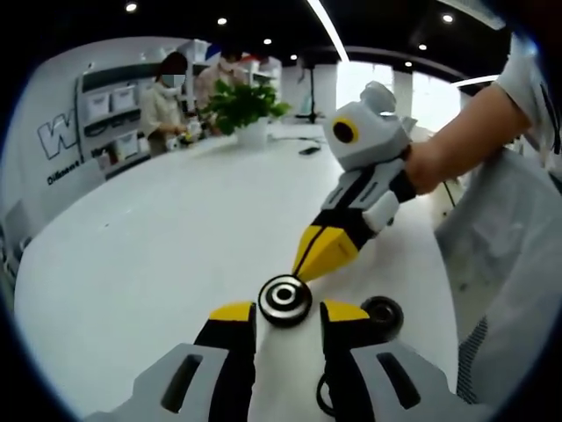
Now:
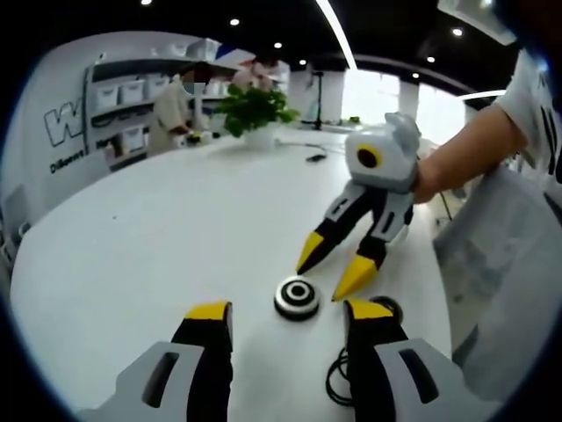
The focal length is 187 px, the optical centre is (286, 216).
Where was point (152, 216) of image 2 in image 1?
[142, 221]
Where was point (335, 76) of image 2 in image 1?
[327, 69]
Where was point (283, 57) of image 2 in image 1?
[273, 53]
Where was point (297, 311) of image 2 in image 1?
[283, 317]
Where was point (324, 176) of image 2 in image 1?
[319, 168]
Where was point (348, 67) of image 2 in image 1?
[339, 59]
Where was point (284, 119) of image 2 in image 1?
[276, 113]
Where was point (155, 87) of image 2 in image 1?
[146, 92]
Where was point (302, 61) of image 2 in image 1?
[293, 56]
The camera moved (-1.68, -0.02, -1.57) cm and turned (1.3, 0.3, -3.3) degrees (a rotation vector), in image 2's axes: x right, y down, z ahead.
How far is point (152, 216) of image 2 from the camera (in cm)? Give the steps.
In image 1: (142, 221)
Lens distortion: too large to triangulate
Depth: about 28.9 cm
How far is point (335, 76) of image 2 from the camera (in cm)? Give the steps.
In image 1: (327, 69)
Lens distortion: too large to triangulate
Depth: about 374.3 cm
